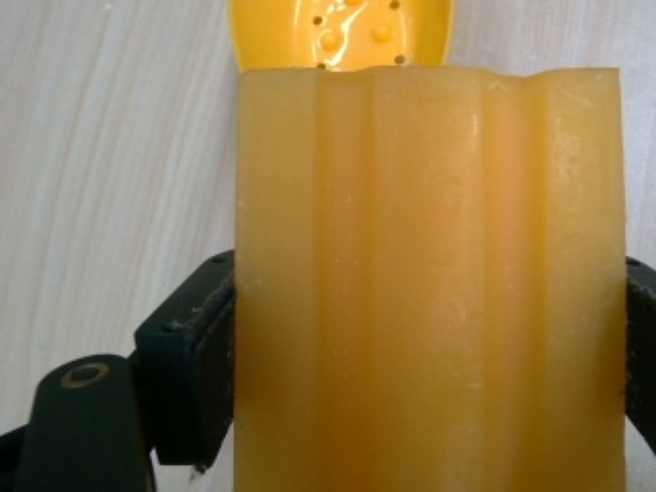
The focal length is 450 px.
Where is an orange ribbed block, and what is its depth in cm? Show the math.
Position in the image: (429, 374)
Opposite edges: (236, 279), (624, 279)
Span in the image = 624 - 236 = 388 px
True span ~ 6.7 cm
Distance = focal length * true span / span in the image = 450 * 6.7 / 388 = 7.8 cm
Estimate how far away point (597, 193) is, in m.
0.08
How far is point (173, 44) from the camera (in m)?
0.21
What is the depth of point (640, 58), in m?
0.18
